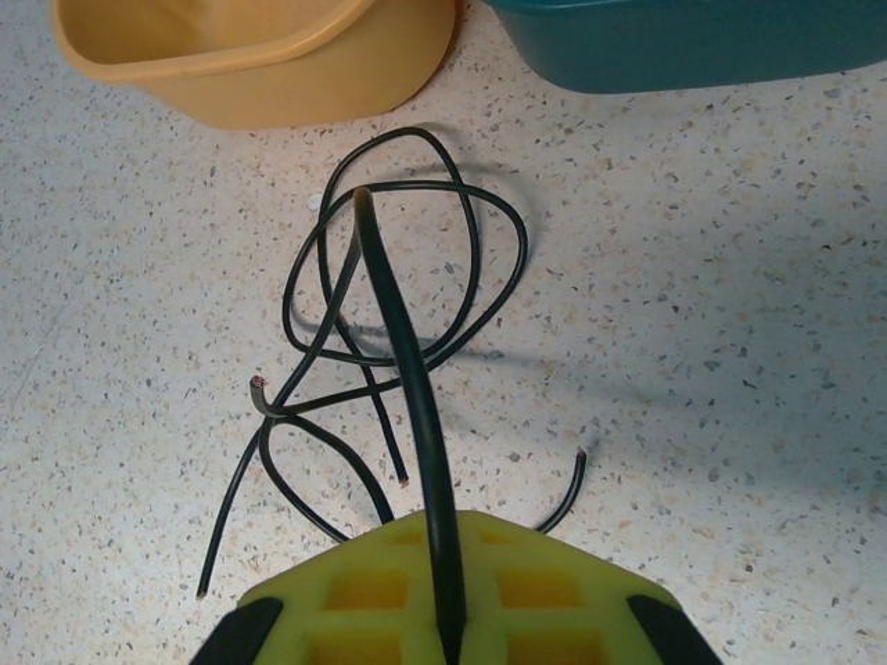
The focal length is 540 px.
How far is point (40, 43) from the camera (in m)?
0.326
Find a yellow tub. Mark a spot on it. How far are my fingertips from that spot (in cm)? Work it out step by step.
Where the fingertips would meet: pixel (453, 539), depth ≈ 9.3 cm
Yellow tub: pixel (236, 63), depth ≈ 17.5 cm
Forward = object depth - fingertip depth = 17.5 - 9.3 = 8.2 cm
Right of the fingertips ≈ -6.9 cm
Down from the fingertips ≈ -12.4 cm
Straight-line distance = √(forward² + right² + down²) = √(8.2² + (-6.9)² + (-12.4)²) = 16.4 cm
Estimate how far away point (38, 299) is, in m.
0.291
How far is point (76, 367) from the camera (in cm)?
27.2
